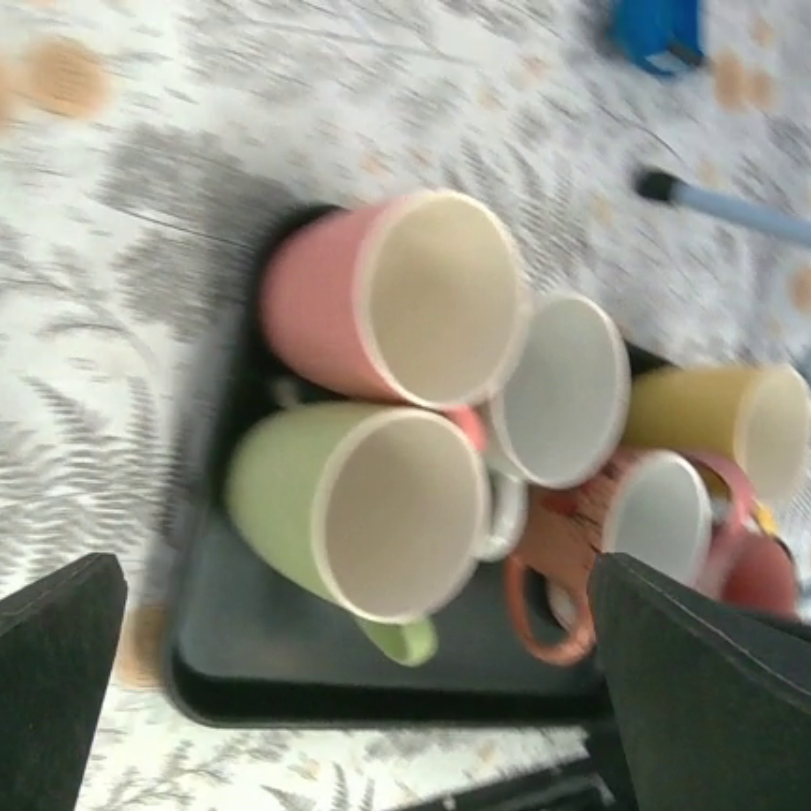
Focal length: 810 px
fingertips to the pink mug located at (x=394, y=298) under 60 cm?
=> yes
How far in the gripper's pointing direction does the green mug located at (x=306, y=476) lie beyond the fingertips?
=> roughly 4.0 in
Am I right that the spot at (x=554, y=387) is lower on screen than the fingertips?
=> no
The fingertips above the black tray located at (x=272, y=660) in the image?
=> yes
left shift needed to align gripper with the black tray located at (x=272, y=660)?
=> yes
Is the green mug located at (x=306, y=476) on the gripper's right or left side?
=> left
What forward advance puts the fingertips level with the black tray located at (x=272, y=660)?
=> roughly 3.8 in
